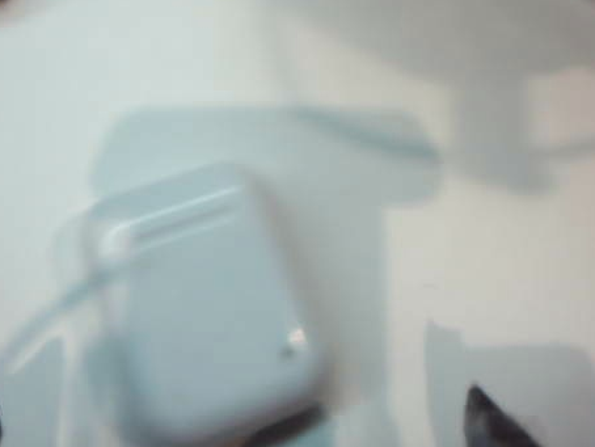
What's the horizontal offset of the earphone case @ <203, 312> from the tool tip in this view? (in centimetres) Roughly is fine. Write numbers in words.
one centimetre left
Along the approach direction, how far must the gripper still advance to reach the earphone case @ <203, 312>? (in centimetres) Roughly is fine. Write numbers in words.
four centimetres
